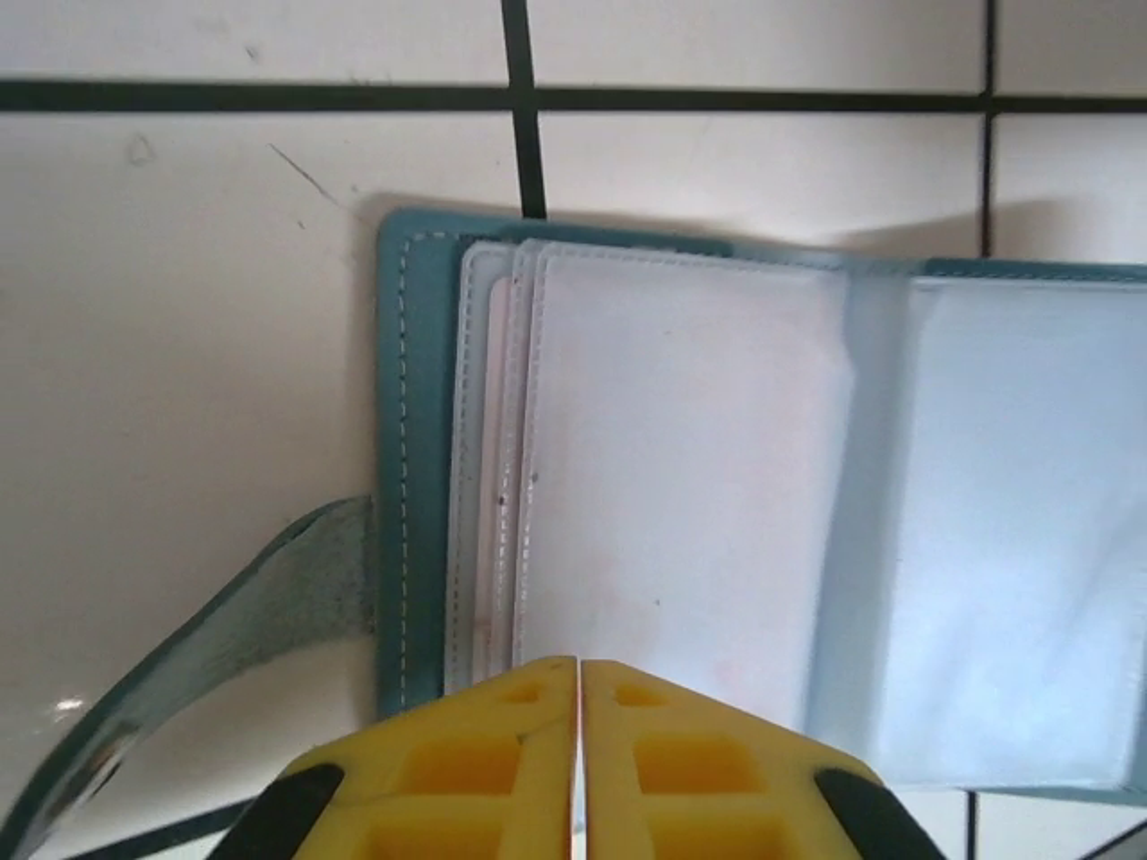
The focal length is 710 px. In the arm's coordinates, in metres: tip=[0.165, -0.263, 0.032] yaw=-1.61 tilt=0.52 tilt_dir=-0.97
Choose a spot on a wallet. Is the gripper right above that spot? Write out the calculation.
Wallet: at (821, 488)
Going straight down, the gripper lands at: (529, 636)
Error right in the picture: about 0.055 m
Error up in the picture: about 0.018 m
Picture right, in the arm's axes = (cos(yaw), sin(yaw)) = (cos(-1.61), sin(-1.61)) = (-0.039, -0.999)
Picture up, in the arm's axes = (-sin(yaw), cos(yaw)) = (0.999, -0.039)
Move = error right * picture right + error up * picture up = 0.055 * (-0.039, -0.999) + 0.018 * (0.999, -0.039) = (0.016, -0.056) m
Target = tip + move = (0.165, -0.263) + (0.016, -0.056) = (0.181, -0.319) m
Length of the move = sqrt(0.016^2 + (-0.056)^2) = 0.058 m
Lined up (within 0.02 m)? 0.058 >= 0.02, so no
